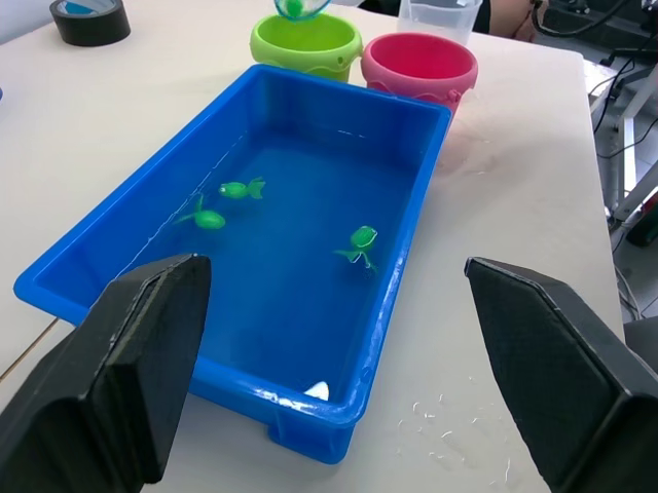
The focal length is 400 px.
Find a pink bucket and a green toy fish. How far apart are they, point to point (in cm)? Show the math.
Pink bucket: pixel (426, 67), depth ≈ 44.2 cm
Green toy fish: pixel (207, 220), depth ≈ 31.0 cm
Gap in the image plane ≈ 27.1 cm
Depth gap = 44.2 - 31.0 = 13.2 cm
Distance = √(gap in the image plane² + depth gap²) = √(27.1² + 13.2²) = 30.1 cm
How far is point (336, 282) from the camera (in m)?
0.285
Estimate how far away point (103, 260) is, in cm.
25.1
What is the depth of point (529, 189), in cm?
40.2
